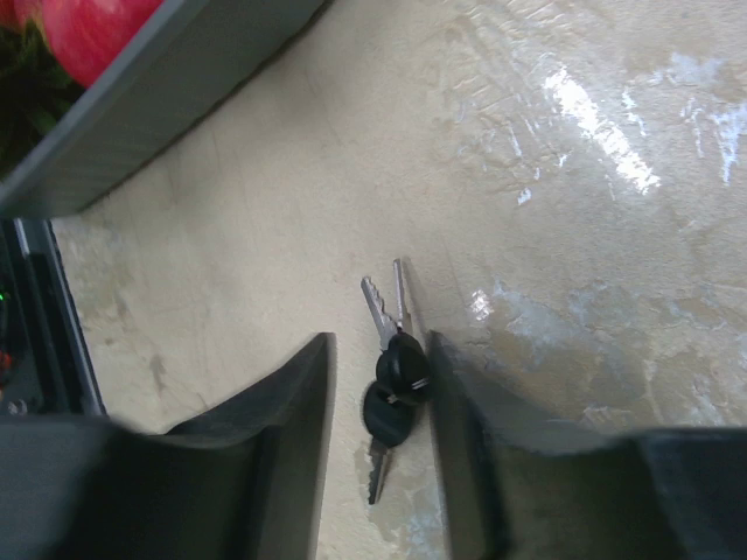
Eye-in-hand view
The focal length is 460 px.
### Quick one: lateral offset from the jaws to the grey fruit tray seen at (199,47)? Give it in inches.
It comes to 2.9 in to the left.

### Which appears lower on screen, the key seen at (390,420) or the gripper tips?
In the camera image, the key seen at (390,420) appears lower than the gripper tips.

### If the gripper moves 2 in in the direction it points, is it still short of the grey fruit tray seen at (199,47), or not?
Yes.

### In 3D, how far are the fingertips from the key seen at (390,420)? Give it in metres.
Close to 0.032 m.

